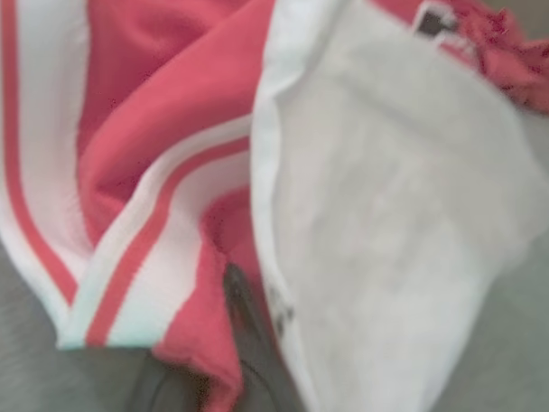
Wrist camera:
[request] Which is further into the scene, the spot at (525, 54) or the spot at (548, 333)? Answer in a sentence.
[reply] Of the two, the spot at (525, 54) and the spot at (548, 333), the farther is the spot at (525, 54).
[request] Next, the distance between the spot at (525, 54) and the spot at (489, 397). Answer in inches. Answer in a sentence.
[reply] Going straight from the spot at (525, 54) to the spot at (489, 397) covers 14.0 inches.
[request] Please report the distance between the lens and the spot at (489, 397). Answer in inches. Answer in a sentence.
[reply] The spot at (489, 397) has a depth from the camera of 5.9 inches.
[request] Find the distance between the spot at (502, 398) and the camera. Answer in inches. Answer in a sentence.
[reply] Relative to the camera, the spot at (502, 398) sits at a depth of 6.0 inches.
